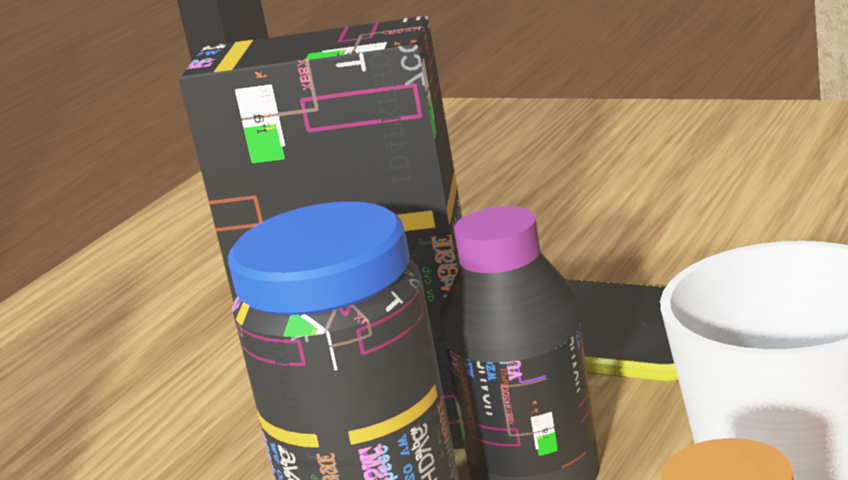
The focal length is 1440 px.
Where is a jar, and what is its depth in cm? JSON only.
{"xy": [340, 347], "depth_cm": 45.1}
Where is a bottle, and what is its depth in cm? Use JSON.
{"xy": [517, 355], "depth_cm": 51.6}
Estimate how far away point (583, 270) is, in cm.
72.5
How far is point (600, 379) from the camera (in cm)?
62.3
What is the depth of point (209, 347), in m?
0.716
